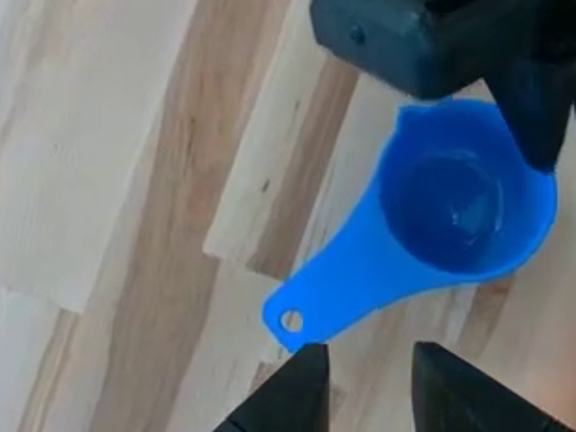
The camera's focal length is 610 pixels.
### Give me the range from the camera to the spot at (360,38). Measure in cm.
16.2

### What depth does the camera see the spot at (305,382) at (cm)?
8.5

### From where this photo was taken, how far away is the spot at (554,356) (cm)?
28.4

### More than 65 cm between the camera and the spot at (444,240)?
Nope.

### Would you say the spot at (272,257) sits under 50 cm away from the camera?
Yep.

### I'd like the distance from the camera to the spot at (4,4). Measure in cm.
31.7

